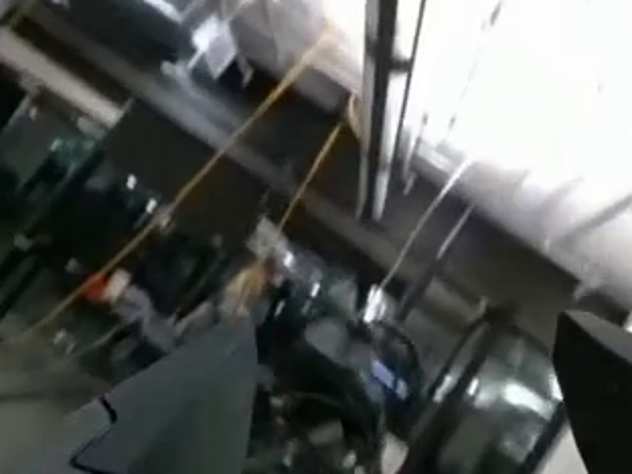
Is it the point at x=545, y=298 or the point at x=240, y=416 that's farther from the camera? The point at x=545, y=298, it's more distant.
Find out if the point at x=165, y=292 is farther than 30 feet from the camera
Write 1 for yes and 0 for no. 0
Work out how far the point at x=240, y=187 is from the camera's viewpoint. That's 17 feet.
